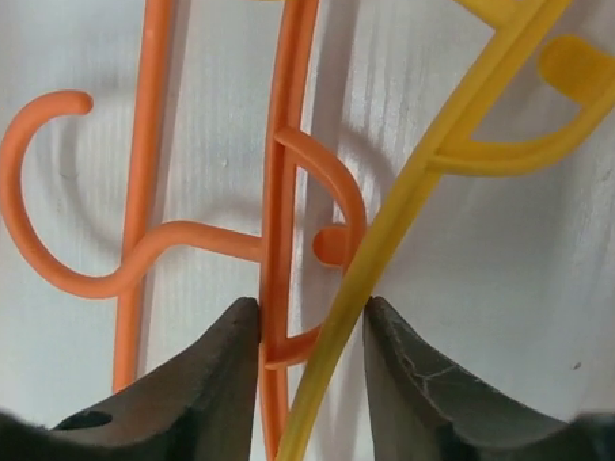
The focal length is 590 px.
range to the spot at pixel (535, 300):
14.4 cm
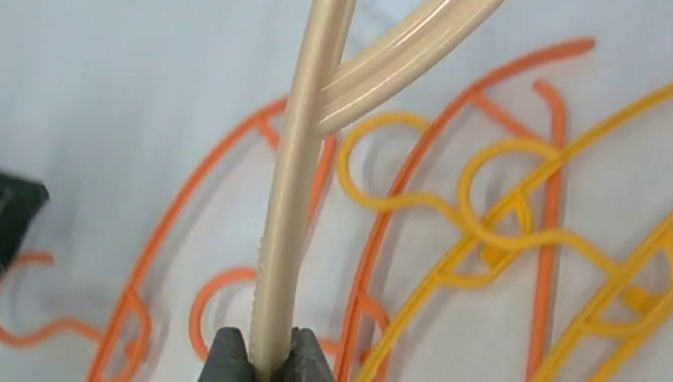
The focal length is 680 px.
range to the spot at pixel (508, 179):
38.0 cm
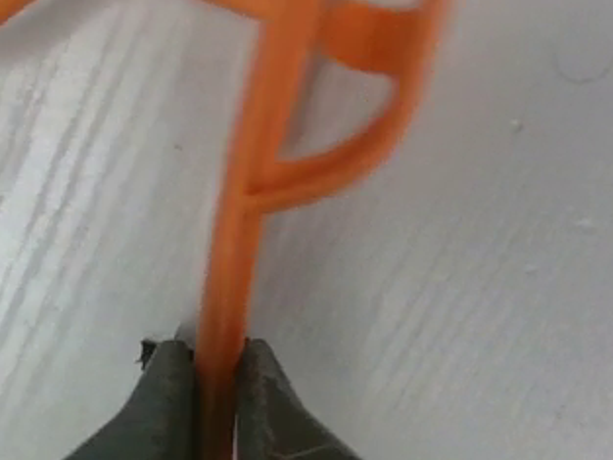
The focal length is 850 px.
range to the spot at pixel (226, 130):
14.5 cm
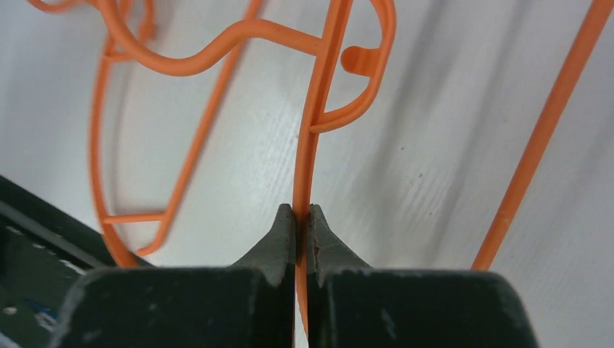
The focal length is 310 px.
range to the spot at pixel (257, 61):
21.7 cm
